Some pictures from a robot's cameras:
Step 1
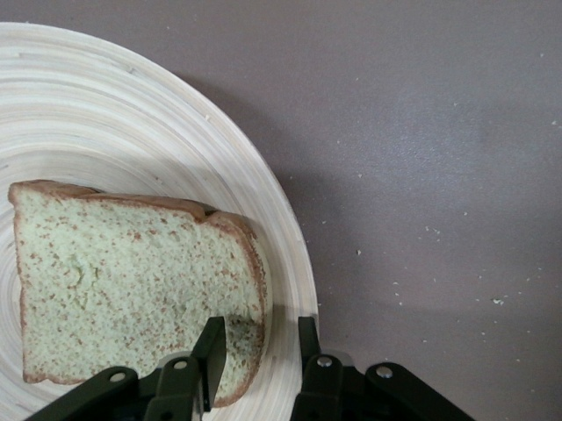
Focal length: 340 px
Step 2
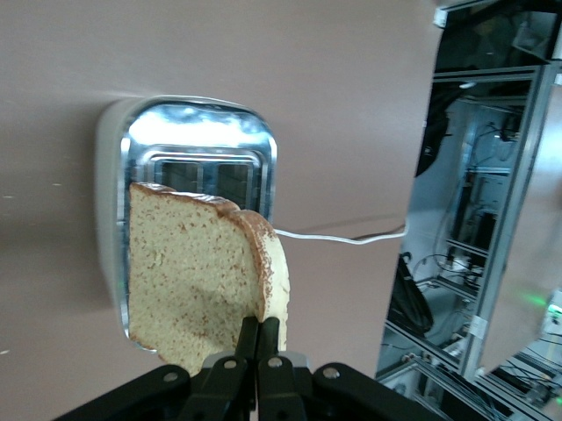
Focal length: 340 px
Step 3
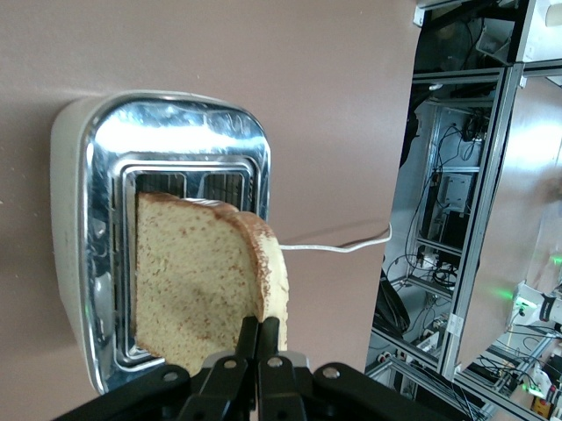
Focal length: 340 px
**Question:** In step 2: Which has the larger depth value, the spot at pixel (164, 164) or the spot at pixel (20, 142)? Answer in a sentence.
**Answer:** Measured from the camera, the farther of the spot at pixel (164, 164) and the spot at pixel (20, 142) is the spot at pixel (20, 142).

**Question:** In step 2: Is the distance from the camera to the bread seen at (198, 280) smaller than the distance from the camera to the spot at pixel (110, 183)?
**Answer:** Yes

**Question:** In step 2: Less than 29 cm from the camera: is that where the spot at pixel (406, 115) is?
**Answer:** No

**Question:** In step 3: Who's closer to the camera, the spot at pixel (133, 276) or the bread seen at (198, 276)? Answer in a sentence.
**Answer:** The spot at pixel (133, 276) and the bread seen at (198, 276) differ in depth, and the closer of them is the bread seen at (198, 276).

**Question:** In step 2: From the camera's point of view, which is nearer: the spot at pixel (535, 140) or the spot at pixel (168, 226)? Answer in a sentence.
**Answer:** Of the spot at pixel (535, 140) and the spot at pixel (168, 226), nearest the camera position is the spot at pixel (168, 226).

